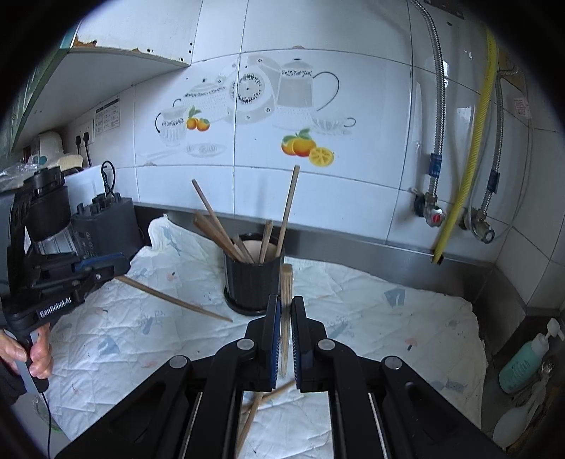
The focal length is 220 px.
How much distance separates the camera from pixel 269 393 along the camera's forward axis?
9.43 inches

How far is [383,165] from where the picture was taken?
0.350 meters

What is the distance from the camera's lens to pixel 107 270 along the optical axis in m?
0.156

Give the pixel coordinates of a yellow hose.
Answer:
(470,170)

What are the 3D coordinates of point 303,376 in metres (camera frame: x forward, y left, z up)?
(0.067, -0.007, -0.047)

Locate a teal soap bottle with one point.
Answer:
[523, 360]

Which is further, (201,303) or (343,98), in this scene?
(201,303)

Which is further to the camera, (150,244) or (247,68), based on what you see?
(150,244)

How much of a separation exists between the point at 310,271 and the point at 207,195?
288 mm

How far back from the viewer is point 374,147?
1.115ft

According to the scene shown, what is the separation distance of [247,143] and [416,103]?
0.339m

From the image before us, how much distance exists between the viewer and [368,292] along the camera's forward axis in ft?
1.313

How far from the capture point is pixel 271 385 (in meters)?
0.067

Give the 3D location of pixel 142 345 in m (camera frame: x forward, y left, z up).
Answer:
(0.271, 0.230, -0.166)

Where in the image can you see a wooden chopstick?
[286, 286]

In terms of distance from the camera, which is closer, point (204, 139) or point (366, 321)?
point (366, 321)

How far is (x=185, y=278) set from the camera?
0.435 meters

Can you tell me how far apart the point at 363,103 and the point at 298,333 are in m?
0.387

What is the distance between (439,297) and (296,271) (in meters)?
0.325

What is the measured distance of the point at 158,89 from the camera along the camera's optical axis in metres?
0.368
